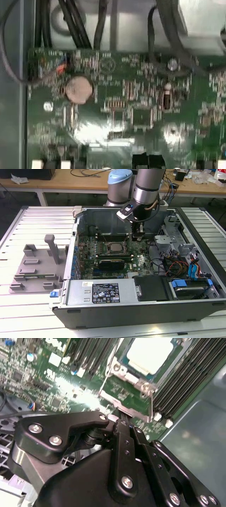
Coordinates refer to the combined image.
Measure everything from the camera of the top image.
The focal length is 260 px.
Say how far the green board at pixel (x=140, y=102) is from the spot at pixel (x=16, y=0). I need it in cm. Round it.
Approximately 11 cm.

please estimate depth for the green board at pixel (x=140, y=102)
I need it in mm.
The depth is 207 mm.

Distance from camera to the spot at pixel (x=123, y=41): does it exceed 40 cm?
no

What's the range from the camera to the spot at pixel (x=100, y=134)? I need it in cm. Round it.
That's 21 cm.

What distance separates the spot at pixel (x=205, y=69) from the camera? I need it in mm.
That's 181 mm.

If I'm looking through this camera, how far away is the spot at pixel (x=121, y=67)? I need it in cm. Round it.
It's about 20 cm away.

